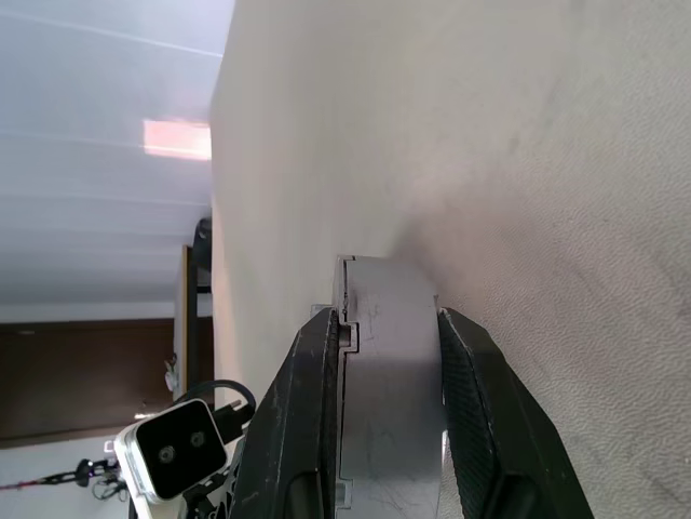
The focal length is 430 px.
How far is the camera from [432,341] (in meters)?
0.09

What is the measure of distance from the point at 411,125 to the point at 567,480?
0.484 feet

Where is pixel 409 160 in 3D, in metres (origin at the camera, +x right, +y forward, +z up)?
(0.029, 0.179, 0.041)

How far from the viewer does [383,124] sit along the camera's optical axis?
0.666 ft

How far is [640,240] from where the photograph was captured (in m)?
0.09

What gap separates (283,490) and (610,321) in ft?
0.26

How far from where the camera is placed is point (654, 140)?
90 millimetres

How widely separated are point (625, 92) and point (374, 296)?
73 millimetres

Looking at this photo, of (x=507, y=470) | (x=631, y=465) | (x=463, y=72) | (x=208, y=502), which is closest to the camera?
(x=507, y=470)

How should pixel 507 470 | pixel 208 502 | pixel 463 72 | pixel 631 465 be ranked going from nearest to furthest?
pixel 507 470 → pixel 631 465 → pixel 463 72 → pixel 208 502

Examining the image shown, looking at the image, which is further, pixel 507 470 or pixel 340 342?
pixel 340 342

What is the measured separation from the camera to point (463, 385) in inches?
3.09

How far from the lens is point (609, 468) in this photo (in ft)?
0.30

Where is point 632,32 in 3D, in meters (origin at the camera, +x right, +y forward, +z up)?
(0.065, 0.095, 0.050)

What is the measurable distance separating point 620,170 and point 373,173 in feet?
0.41

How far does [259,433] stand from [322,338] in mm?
24

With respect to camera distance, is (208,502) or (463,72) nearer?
(463,72)

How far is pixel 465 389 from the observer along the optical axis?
77mm

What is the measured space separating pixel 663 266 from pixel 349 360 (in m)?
0.07

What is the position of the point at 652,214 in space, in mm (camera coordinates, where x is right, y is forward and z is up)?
(65, 88, 9)

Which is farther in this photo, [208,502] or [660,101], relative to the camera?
[208,502]

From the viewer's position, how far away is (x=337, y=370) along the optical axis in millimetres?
87

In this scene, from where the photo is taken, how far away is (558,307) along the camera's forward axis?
0.347 ft
